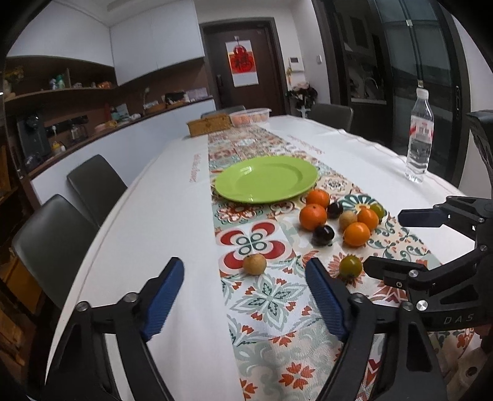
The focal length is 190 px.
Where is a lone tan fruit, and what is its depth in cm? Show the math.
Location: (254, 264)
Opposite edges: (242, 264), (266, 264)
Span in pixels = 266 - 242 = 24 px
Actual span ≈ 2.8 cm
Distance = focal length × actual span / span in pixels = 190 × 2.8 / 24 = 22.2 cm
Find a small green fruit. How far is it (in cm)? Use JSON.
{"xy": [377, 210], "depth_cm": 23.4}
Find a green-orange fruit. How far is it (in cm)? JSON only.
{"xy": [350, 267], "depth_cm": 17.4}
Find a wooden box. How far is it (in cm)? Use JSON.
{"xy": [209, 125], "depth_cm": 103.9}
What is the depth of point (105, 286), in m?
0.224
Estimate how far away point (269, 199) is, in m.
0.311
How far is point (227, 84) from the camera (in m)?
2.057
